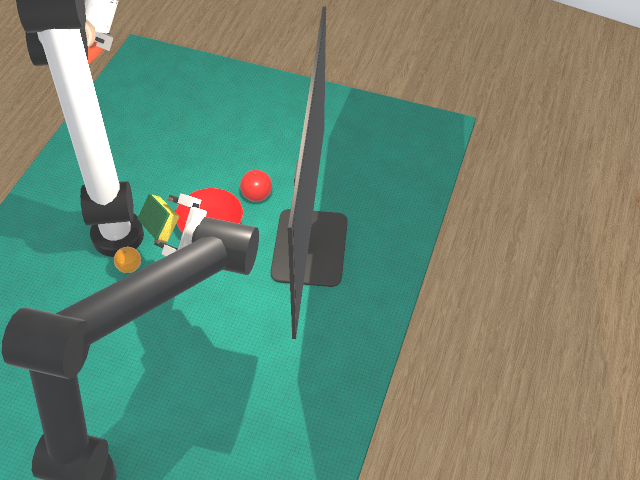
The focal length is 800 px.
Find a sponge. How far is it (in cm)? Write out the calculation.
Location: (158, 218)
Endpoints: (150, 233), (165, 203)
Apparent size = sqrt((165 - 150)**2 + (233 - 203)**2) = 34 px
Actual size ~ 7.5 cm
Depth = focal length * actual size / apparent size = 800 * 7.5 / 34 = 176.5 cm
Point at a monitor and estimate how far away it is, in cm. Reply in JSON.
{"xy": [324, 223], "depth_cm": 198.6}
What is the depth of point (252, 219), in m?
2.005
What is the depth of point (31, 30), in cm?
148.0
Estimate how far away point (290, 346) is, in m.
1.789
